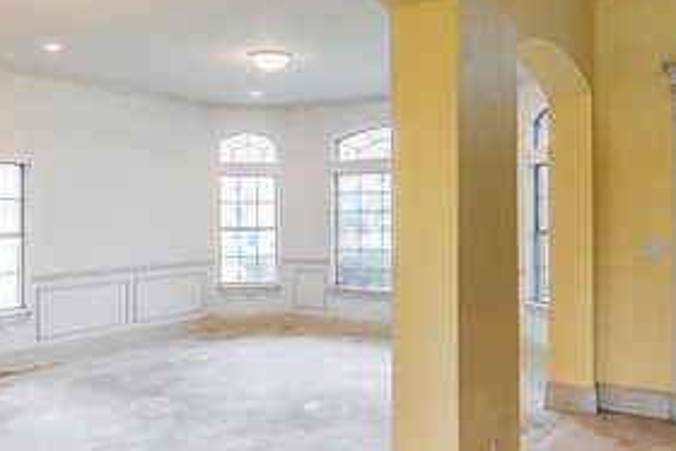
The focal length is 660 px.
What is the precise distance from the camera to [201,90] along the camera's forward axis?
7.69m

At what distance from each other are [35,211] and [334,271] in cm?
367

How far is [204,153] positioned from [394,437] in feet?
20.5

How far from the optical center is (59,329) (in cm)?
681

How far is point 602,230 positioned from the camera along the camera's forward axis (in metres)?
4.84

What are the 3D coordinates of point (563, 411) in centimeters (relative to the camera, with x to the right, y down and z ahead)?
(163, 135, 487)

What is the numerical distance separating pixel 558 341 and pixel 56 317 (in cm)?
489

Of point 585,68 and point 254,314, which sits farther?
point 254,314

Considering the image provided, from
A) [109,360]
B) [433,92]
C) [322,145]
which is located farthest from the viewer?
[322,145]

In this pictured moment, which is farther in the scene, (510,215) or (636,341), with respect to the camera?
(636,341)

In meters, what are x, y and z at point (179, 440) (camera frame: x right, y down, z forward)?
(-1.05, 1.42, 4.40)

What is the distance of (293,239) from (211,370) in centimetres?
276

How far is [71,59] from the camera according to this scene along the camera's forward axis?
6.16 meters

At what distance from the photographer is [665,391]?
183 inches

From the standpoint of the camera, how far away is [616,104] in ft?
15.6

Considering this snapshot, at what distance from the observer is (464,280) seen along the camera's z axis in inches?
109

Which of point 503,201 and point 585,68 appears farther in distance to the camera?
point 585,68

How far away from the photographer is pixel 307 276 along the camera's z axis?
8.71 meters

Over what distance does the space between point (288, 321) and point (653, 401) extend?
500 centimetres

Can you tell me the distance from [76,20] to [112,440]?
10.0 feet

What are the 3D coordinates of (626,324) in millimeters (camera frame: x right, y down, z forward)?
(2046, 701, 4780)

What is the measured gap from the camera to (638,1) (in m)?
4.69

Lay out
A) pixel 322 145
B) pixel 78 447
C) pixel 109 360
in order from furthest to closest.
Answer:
pixel 322 145, pixel 109 360, pixel 78 447
